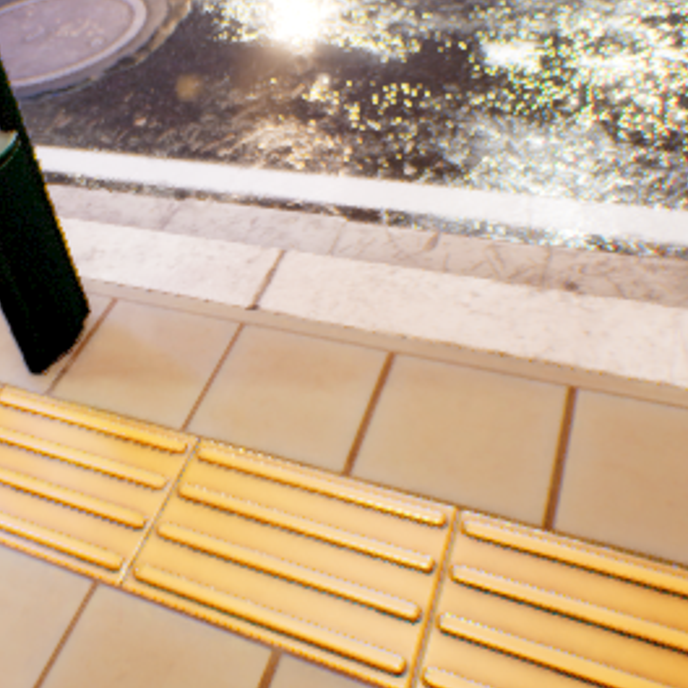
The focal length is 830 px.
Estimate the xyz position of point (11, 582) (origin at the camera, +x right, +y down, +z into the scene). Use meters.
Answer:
(-0.60, 0.43, 1.47)

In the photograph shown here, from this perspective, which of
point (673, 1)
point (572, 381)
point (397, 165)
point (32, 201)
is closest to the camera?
point (32, 201)

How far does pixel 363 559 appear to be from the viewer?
1482mm

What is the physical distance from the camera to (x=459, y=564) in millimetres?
1464

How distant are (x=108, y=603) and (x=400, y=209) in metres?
1.47

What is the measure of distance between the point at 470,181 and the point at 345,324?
2.96 ft

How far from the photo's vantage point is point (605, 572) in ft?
4.76

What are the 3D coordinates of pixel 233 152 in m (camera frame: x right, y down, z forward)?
(-0.39, -0.66, 2.80)

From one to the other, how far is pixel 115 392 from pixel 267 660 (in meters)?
0.67

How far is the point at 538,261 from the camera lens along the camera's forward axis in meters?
2.28

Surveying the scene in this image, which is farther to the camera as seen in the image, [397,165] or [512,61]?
[512,61]

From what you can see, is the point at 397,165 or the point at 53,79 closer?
the point at 397,165

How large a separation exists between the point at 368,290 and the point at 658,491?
70 cm

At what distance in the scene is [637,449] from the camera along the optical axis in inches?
63.8

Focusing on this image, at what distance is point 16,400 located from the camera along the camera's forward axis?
1.75 meters

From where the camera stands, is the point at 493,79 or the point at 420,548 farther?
the point at 493,79

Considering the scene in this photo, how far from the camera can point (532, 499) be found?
1556mm

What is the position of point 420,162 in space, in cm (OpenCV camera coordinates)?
(22, -57, 266)

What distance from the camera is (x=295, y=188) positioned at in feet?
8.58

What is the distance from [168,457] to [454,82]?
75.4 inches

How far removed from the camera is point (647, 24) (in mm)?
3149

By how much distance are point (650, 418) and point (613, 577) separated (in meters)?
0.34

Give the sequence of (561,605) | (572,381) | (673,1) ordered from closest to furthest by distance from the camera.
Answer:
(561,605), (572,381), (673,1)
